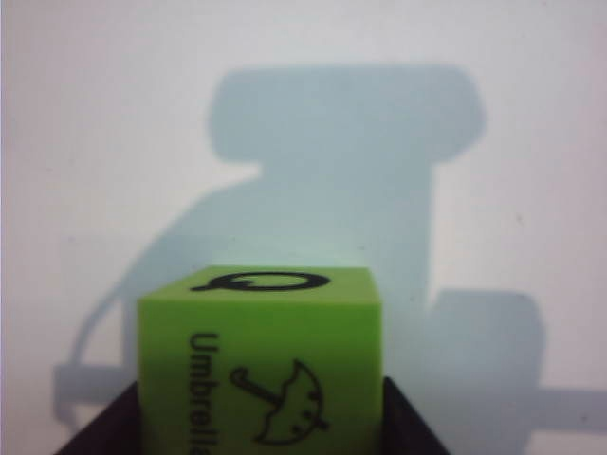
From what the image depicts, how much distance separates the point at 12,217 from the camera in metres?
0.145

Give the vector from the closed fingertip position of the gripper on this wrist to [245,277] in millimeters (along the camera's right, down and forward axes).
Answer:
(-9, -23, 24)

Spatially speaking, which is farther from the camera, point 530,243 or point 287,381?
point 530,243

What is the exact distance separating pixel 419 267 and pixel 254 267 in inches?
2.06

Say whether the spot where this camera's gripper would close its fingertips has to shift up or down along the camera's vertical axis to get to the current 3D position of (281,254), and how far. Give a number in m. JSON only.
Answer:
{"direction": "up", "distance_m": 0.028}

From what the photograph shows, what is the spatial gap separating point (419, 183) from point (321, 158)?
0.032 meters

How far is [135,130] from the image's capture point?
14.0cm

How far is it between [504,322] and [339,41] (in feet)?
0.332

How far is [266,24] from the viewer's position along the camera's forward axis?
13.5 cm

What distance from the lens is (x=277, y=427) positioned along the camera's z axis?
90 millimetres

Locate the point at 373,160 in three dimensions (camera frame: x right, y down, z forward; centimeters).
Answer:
(2.0, -2.1, 13.5)

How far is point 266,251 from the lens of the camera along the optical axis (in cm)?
13.9

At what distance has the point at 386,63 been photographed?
13.3 centimetres

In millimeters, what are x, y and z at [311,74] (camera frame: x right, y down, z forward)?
(1, -47, 135)

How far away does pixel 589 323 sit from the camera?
13.3 centimetres

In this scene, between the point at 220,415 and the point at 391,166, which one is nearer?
the point at 220,415

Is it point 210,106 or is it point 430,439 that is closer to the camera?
point 430,439

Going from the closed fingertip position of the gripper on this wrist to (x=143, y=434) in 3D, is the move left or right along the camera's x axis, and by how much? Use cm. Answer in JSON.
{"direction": "left", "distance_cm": 2.5}

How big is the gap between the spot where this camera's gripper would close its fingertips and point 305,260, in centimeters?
5.1

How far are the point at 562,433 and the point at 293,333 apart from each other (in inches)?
4.11

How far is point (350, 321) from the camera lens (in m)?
0.087

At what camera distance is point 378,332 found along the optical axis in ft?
0.291

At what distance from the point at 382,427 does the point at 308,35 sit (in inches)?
4.40

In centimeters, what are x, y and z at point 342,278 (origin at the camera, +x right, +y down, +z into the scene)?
(0.9, 1.4, 11.8)
